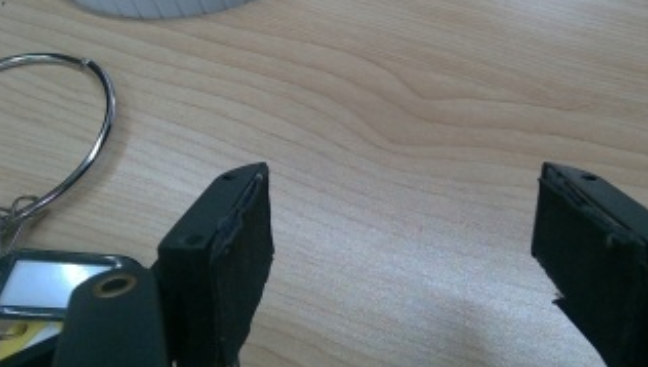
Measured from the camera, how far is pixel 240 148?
0.567 feet

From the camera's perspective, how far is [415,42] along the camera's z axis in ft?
0.627

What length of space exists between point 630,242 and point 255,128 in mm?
138

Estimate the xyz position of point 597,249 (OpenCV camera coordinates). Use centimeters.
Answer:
(4.7, 1.1, 7.3)

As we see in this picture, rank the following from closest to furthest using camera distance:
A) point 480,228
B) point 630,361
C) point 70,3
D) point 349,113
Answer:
point 630,361 < point 480,228 < point 349,113 < point 70,3

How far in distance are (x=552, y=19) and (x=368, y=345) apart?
0.534ft

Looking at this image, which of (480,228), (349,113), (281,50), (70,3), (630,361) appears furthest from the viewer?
(70,3)

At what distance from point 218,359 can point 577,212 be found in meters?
0.068

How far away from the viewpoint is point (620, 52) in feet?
0.583

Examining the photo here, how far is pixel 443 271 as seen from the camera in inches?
5.56

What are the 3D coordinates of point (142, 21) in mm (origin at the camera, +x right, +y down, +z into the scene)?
(-85, -76, 214)

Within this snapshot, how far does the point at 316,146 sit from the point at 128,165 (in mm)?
71

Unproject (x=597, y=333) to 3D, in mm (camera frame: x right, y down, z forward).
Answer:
(48, 26, 75)

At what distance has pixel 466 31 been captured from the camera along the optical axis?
192 millimetres

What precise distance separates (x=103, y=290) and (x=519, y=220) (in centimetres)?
12.6

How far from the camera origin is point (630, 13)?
18.8 centimetres

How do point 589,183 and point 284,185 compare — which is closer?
point 589,183

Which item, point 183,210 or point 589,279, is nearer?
point 589,279

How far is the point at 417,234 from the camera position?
0.486ft

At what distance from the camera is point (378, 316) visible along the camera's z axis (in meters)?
0.137

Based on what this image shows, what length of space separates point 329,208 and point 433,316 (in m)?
0.050

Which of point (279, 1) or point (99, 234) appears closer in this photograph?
point (99, 234)

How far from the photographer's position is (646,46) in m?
0.178
